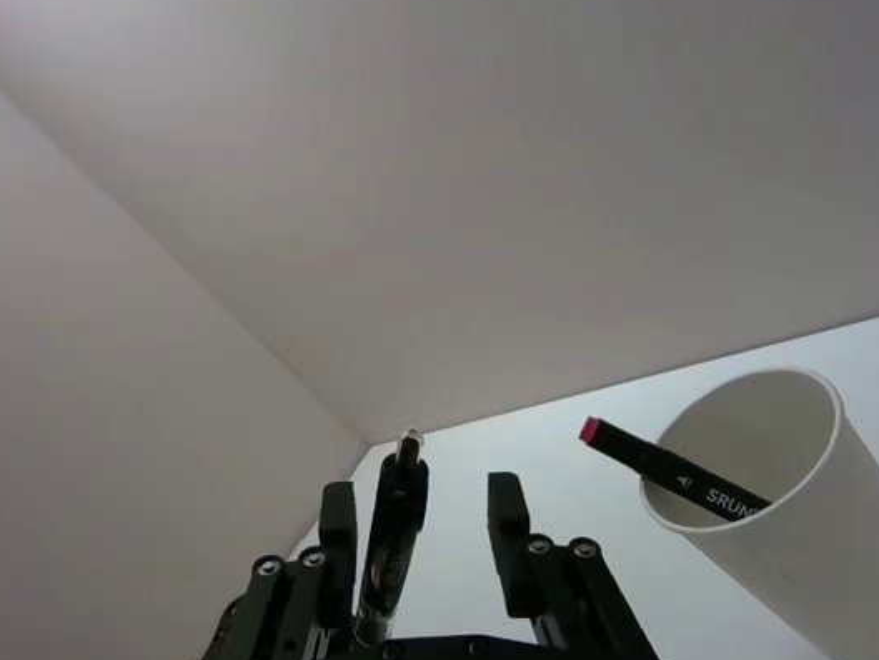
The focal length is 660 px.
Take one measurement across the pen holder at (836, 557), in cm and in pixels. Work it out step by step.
True size ≈ 7.2 cm
Edges: (759, 600), (872, 457)
Size in pixels = √((872 − 759)² + (600 − 457)²) = 182 px
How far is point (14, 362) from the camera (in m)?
0.786
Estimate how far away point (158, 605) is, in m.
0.802
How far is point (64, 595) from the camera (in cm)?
75.0
